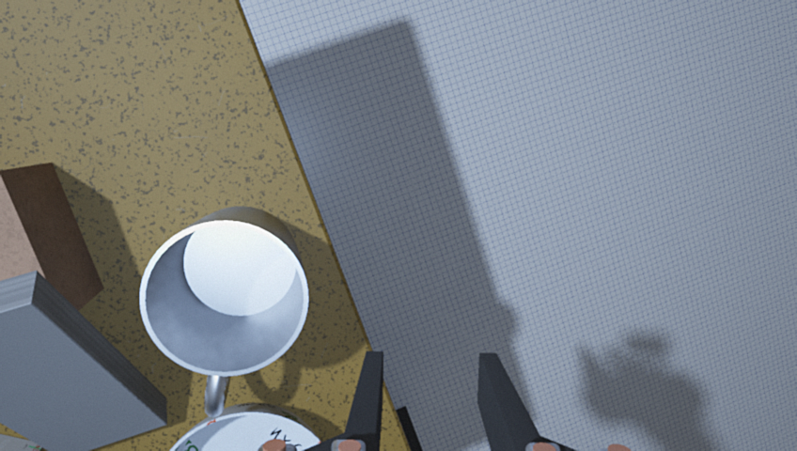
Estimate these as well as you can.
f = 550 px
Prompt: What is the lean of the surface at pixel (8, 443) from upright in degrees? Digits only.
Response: 0

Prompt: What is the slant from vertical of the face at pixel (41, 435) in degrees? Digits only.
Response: 54

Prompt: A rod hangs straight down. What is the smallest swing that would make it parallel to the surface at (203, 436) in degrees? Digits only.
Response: 90

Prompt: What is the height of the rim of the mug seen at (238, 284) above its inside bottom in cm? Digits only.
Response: 7.3

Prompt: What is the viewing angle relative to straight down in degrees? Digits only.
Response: 15

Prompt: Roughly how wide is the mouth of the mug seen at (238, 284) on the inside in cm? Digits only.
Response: 7.6

